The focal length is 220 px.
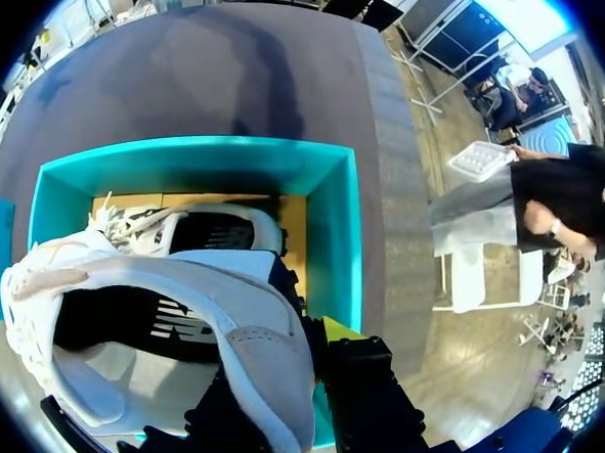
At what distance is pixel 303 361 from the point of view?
6.5cm

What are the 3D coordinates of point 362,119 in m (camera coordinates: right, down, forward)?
(0.113, -0.205, 0.364)

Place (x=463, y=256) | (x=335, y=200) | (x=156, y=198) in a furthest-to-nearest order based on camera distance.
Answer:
(x=463, y=256) > (x=156, y=198) > (x=335, y=200)

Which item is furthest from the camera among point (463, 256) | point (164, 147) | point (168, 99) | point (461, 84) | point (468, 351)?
point (461, 84)

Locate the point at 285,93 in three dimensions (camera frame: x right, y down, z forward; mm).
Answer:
(-32, -237, 333)

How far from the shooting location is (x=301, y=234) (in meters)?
0.298

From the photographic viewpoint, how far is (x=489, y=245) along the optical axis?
1530 mm

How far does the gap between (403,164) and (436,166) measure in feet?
4.683

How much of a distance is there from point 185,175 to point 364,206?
26.1 cm

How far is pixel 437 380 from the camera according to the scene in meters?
1.190

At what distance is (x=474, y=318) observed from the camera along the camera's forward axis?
1369 mm

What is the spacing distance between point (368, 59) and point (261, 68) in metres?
0.280

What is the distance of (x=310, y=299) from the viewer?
268 mm

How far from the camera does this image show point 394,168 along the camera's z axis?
1.192 feet

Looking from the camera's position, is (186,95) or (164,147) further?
(186,95)

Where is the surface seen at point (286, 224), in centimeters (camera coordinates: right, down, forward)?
(-2.2, -0.3, 29.5)

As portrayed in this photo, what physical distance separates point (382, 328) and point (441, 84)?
2.820 m

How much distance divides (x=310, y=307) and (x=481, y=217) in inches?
30.87

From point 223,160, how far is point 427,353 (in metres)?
1.731

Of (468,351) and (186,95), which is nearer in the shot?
(186,95)

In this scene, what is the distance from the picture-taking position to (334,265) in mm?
201

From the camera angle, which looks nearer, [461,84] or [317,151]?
[317,151]

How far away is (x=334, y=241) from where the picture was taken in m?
0.203
